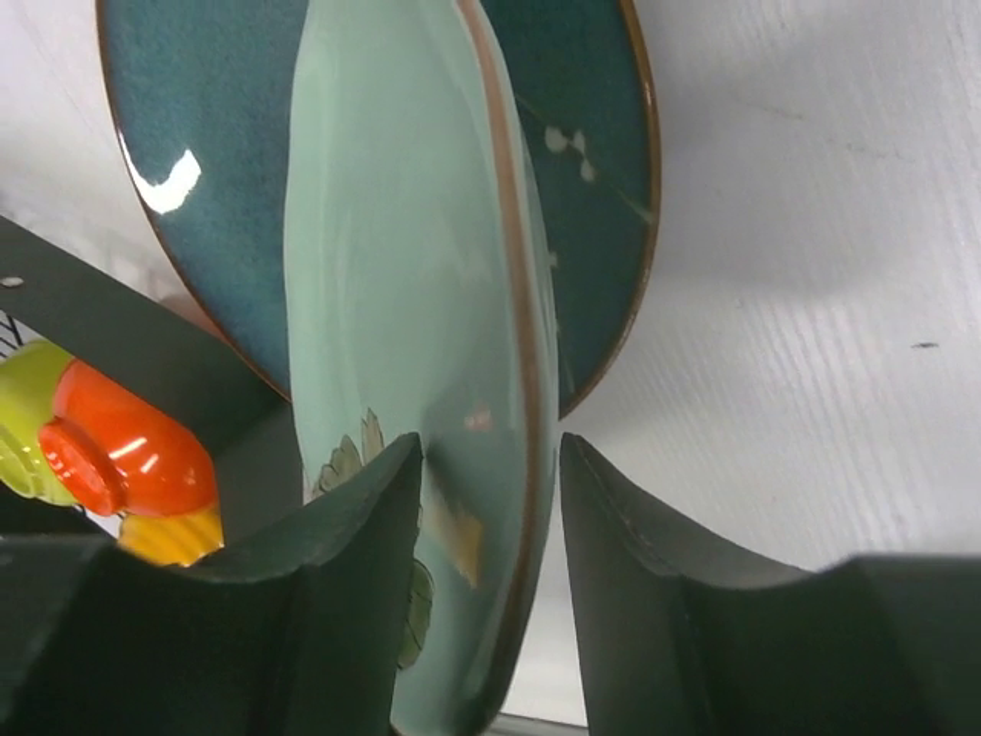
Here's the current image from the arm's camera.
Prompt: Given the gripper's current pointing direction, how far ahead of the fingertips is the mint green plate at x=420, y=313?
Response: Around 26 mm to go.

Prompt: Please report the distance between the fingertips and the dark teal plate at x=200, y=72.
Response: 177 mm.

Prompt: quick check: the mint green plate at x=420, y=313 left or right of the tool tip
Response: From what I can see, left.

